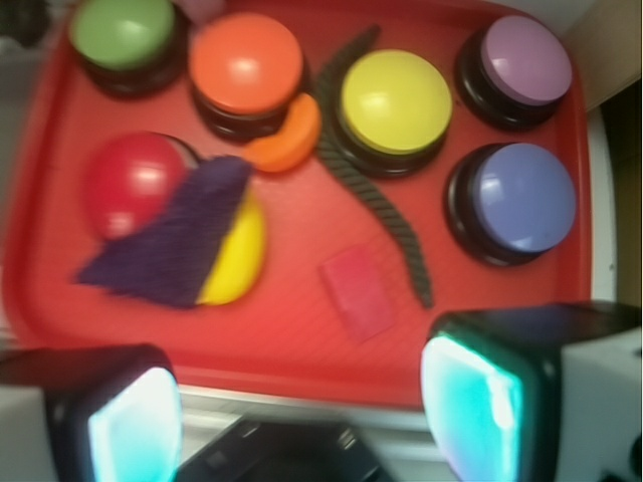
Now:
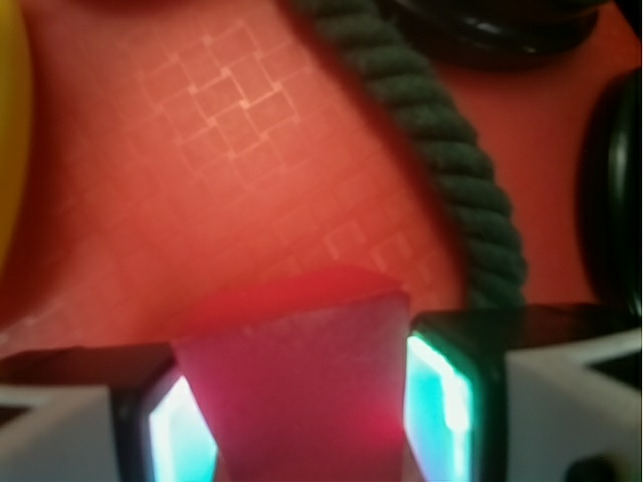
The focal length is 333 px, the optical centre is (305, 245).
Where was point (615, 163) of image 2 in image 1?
[450, 202]
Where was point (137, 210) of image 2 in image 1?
[292, 245]
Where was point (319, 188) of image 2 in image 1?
[347, 229]
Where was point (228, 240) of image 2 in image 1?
[321, 250]
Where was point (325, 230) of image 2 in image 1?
[351, 242]
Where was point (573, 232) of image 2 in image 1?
[445, 228]
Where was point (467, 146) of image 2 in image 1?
[391, 209]
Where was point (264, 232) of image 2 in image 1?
[332, 245]
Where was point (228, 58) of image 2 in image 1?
[312, 193]
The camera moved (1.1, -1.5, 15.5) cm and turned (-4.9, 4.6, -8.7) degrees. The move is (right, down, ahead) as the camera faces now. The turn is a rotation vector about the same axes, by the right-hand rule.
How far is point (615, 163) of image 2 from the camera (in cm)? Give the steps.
Match in image 1: (450, 202)
Lens distortion: too large to triangulate
Depth by eye ≈ 7.2 cm
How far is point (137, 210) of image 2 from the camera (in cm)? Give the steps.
Match in image 1: (292, 245)
Lens distortion: small
Corrected for the turn = (292, 245) rotated by (4.9, -4.6, 8.7) degrees = (267, 212)
Shift in x = 267 - 137 = 130 px
Pixels from centre = 267 - 305 = -38 px
Depth = (focal length * move right - pixels from centre * move ahead) / shift = (333 * 1.1 - (-38) * 15.5) / 130 = (366.3 - (-589)) / 130 = 955.3 / 130 = 7.3 cm
